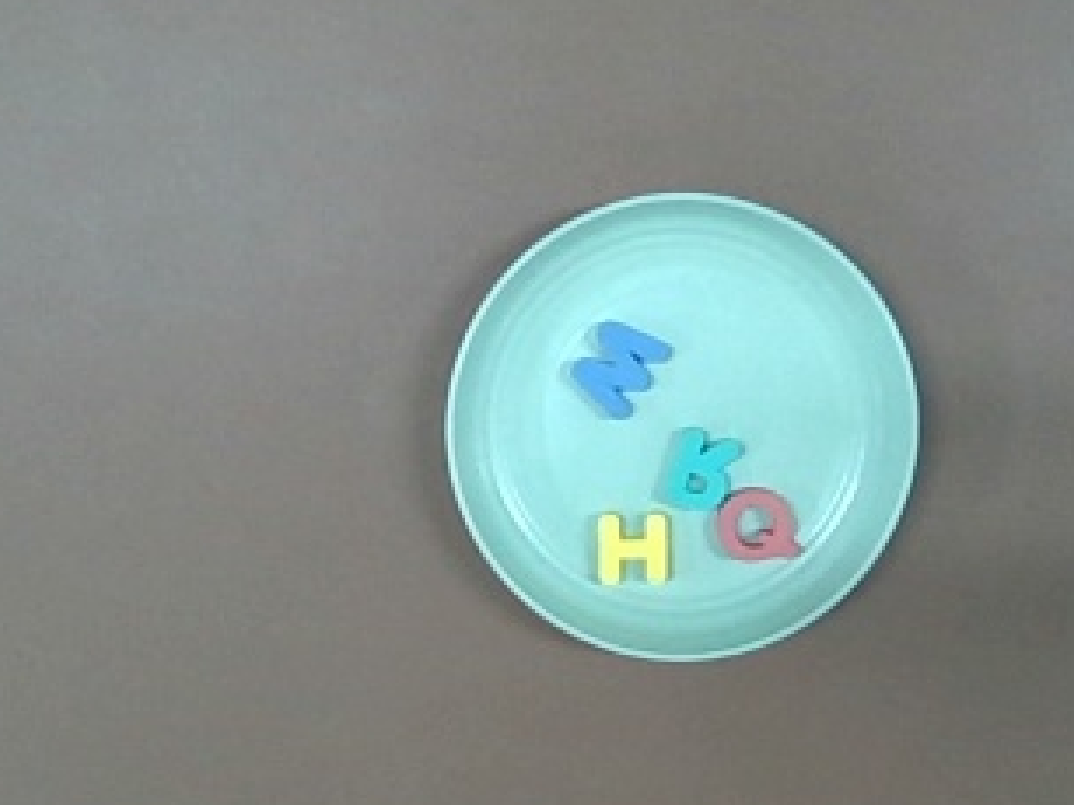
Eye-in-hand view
The camera sees the pale mint green plate at a depth of 59.4 centimetres.
In reality, the pale mint green plate is 19.9 centimetres wide.
